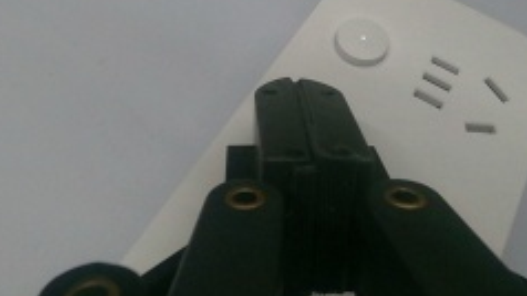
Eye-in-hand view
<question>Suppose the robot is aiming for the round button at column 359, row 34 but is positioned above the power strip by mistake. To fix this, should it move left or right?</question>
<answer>left</answer>
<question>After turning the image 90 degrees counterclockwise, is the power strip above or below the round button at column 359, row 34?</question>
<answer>above</answer>
